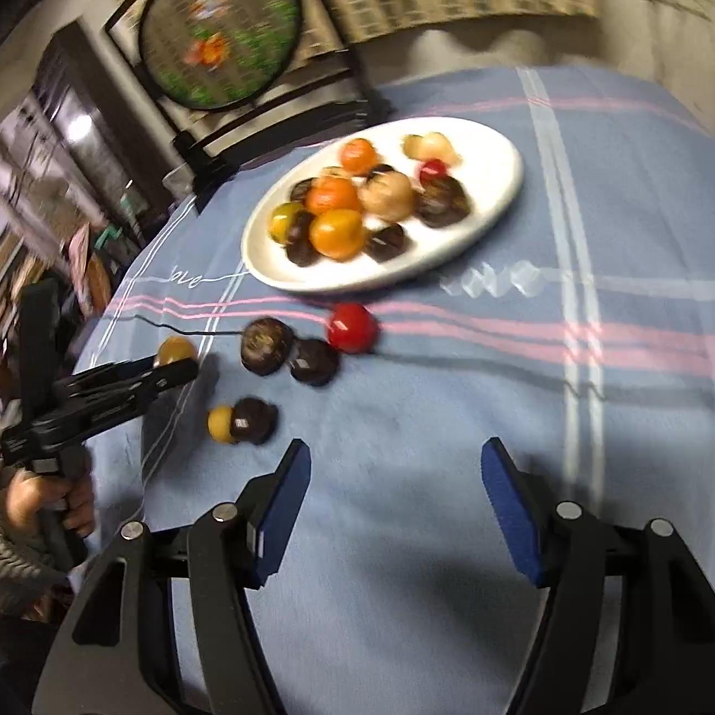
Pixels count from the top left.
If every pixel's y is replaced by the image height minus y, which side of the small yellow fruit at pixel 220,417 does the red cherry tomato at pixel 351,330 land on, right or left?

right

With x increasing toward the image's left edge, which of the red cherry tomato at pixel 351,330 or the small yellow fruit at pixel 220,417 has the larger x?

the small yellow fruit

